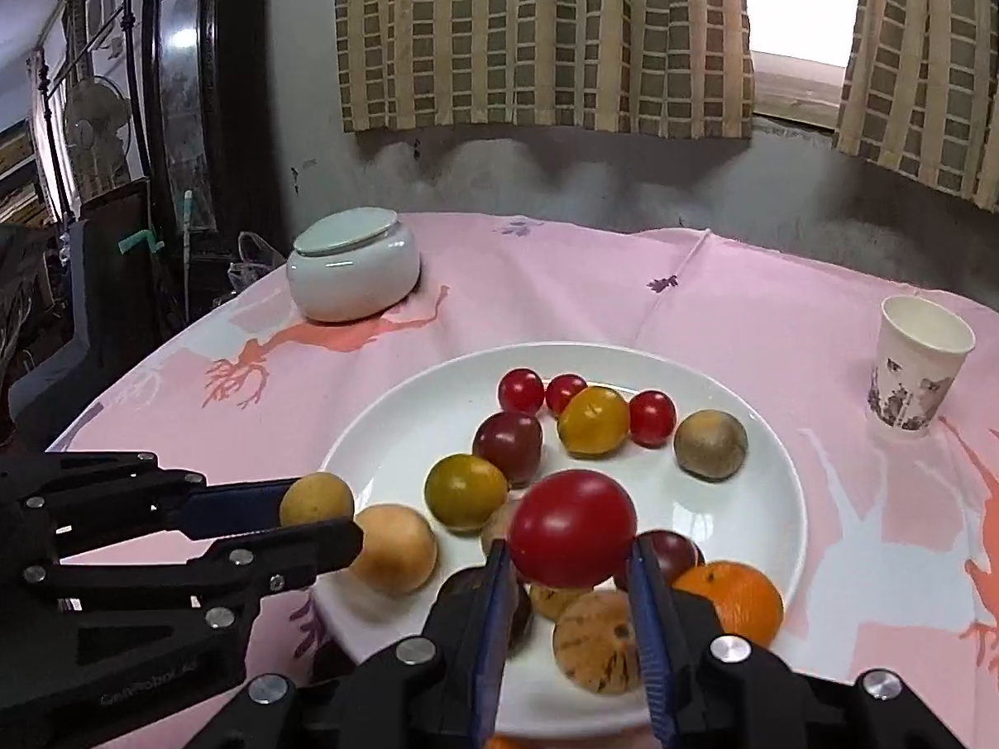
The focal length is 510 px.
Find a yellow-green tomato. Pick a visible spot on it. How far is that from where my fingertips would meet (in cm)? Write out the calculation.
Where the fingertips would meet: at (579, 566), depth ≈ 12.9 cm
Yellow-green tomato: at (466, 492), depth ≈ 24.1 cm
Ahead = object depth − fingertip depth = 24.1 − 12.9 = 11.2 cm
Right of the fingertips ≈ -5.3 cm
Down from the fingertips ≈ -0.5 cm
Distance = √(ahead² + right² + down²) = √(11.2² + (-5.3)² + (-0.5)²) = 12.4 cm
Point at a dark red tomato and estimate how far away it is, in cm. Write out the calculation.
Position in the image: (509, 446)
Opposite edges: (486, 419), (539, 467)
Apparent span = √((539 − 486)² + (467 − 419)²) = 72 px
True span ≈ 3.9 cm
Distance from the camera = focal length × true span ÷ apparent span = 510 × 3.9 ÷ 72 = 27.6 cm
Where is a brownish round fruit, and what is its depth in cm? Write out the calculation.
Position in the image: (710, 445)
Opposite edges: (674, 433), (746, 456)
Apparent span = √((746 − 674)² + (456 − 433)²) = 76 px
True span ≈ 4.3 cm
Distance from the camera = focal length × true span ÷ apparent span = 510 × 4.3 ÷ 76 = 28.9 cm
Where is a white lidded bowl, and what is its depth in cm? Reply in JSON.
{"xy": [352, 275], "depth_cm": 41.8}
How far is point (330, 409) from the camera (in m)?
0.34
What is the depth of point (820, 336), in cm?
39.5
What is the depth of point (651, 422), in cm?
29.7
